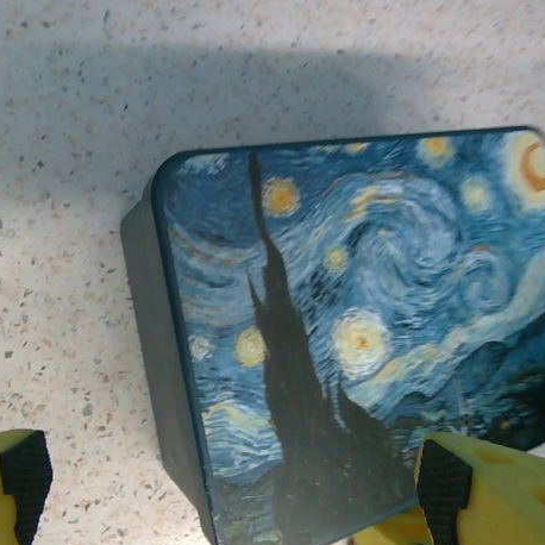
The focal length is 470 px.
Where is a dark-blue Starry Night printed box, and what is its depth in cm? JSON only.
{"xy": [356, 323], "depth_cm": 15.3}
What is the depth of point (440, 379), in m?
0.165
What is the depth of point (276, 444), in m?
0.141
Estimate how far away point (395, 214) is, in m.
0.161
